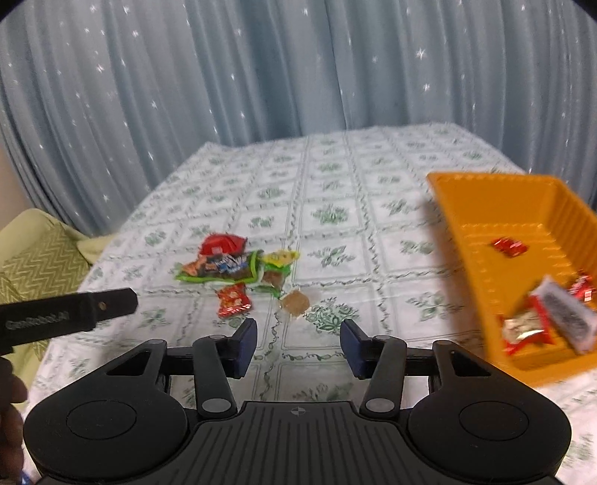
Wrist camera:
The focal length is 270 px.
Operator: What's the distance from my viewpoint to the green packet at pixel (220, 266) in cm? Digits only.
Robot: 32.0
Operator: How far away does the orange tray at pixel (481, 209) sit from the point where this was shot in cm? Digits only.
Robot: 29.4
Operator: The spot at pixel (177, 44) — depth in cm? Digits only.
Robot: 58.7
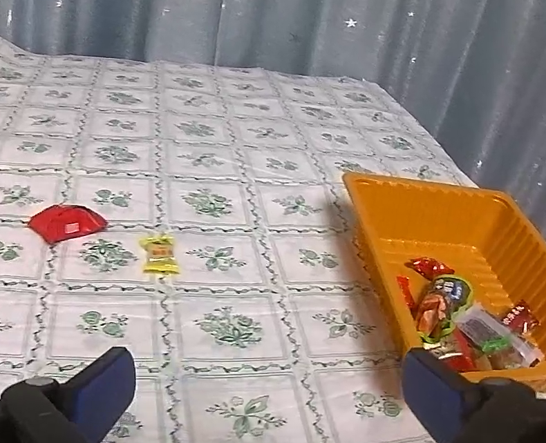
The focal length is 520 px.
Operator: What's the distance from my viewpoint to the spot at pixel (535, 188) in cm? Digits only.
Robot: 137.7
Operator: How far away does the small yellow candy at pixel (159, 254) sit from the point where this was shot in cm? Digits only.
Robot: 45.3
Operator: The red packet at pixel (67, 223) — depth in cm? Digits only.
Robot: 45.0
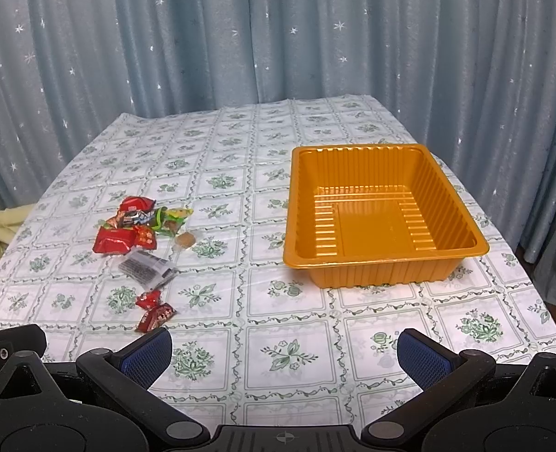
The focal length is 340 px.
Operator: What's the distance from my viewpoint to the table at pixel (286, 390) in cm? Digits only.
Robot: 28.5
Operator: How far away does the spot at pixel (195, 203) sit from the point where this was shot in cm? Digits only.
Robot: 55.3
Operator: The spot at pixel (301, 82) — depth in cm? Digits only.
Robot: 98.6
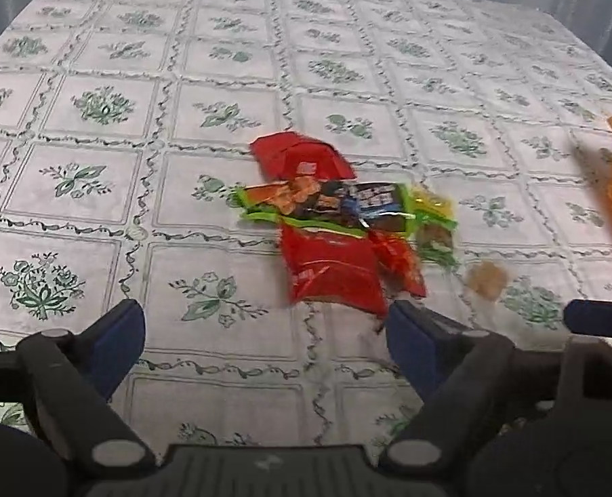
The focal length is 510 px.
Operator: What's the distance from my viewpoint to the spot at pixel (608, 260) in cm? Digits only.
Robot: 35.2
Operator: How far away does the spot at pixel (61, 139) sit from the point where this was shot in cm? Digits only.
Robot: 33.1
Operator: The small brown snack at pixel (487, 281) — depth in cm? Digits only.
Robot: 30.8
